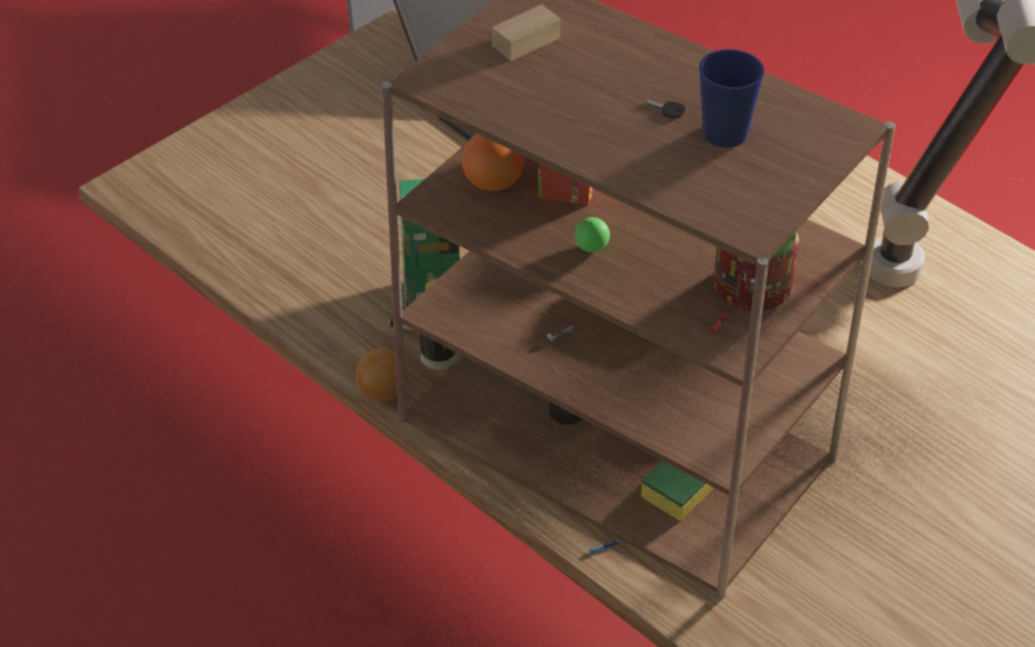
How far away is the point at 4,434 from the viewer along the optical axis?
11.680ft

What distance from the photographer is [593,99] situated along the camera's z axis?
2.25 m

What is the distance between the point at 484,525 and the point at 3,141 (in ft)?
4.64

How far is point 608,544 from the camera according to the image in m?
2.50

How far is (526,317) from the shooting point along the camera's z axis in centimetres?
252.3

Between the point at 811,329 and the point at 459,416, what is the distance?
1.673ft

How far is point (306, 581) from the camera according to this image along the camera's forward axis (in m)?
3.33

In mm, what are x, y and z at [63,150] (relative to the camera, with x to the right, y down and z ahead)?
(-921, -350, 4113)

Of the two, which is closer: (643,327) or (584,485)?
(643,327)

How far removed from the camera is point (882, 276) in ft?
9.29

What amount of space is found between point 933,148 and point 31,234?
1.94 m

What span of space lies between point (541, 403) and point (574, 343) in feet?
0.65

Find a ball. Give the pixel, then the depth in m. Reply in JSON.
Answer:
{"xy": [592, 234], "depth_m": 2.314}

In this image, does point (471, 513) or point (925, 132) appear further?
point (925, 132)

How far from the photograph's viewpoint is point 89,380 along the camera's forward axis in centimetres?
365.5

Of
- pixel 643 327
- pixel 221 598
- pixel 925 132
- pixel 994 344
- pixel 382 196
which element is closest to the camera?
pixel 643 327

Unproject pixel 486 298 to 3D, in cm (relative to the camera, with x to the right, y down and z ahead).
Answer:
(-3.9, -3.1, 254.6)

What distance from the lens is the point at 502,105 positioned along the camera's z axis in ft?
7.36

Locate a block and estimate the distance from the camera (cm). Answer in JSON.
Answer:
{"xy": [525, 32], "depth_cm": 229.5}
